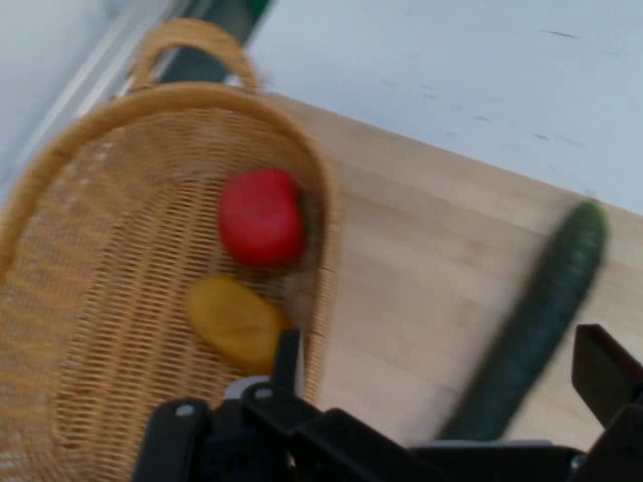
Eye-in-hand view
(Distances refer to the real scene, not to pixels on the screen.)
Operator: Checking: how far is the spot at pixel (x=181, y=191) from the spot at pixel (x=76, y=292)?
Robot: 11.8cm
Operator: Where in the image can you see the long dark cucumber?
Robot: (x=532, y=332)
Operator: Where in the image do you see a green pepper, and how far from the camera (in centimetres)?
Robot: Not found
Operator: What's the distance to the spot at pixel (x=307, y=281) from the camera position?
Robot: 45.0cm
